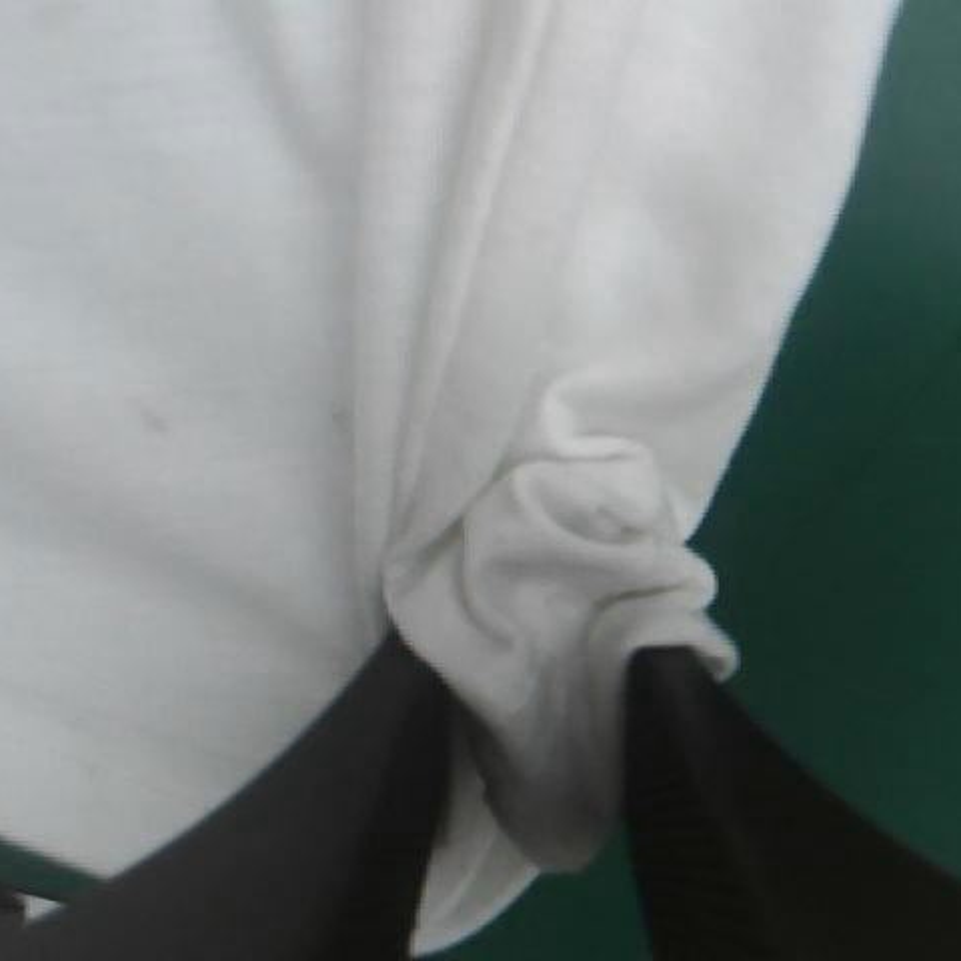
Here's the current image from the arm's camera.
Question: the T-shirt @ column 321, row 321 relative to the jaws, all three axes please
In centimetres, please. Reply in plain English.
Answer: Getting the fingertips onto the T-shirt @ column 321, row 321 requires moving 2.3 centimetres to the left, 4.7 centimetres up and 0.0 centimetres forward.

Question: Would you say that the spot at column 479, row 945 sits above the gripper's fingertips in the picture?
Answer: No.

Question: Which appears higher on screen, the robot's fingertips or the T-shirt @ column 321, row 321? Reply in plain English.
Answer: In the photo, the T-shirt @ column 321, row 321 appears higher than the robot's fingertips.

